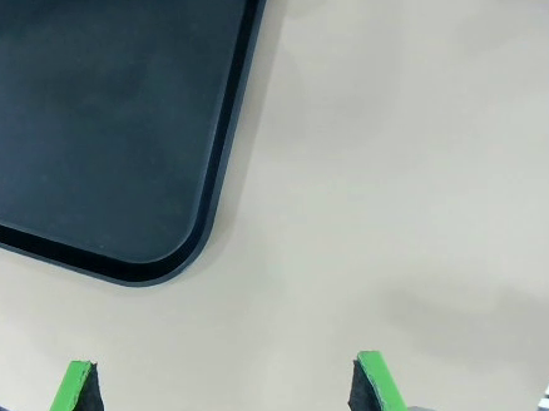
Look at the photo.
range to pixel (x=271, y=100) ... 29.5cm
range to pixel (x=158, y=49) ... 29.0cm
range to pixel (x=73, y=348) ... 32.5cm
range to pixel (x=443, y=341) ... 31.0cm
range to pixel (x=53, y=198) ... 30.7cm
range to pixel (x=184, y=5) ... 28.6cm
